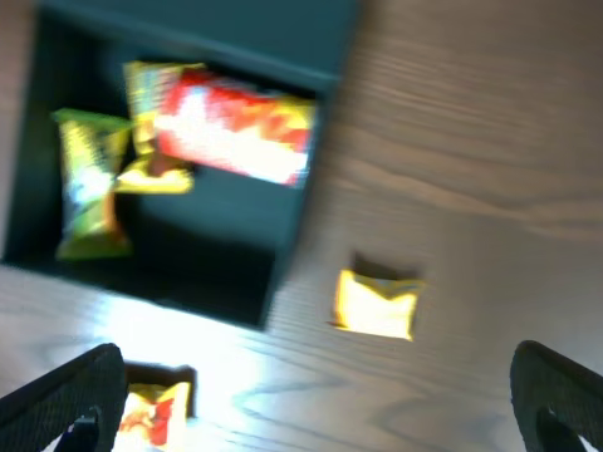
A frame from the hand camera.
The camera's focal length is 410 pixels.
Depth of point 411,293 from the viewer?
34.0 cm

What is the depth value of point 176,42?
26.6 cm

How far does point 564,398 sit from point 176,42?
27.8 cm

How far into the scene is point 383,109, counting from the camera?
34.0 cm

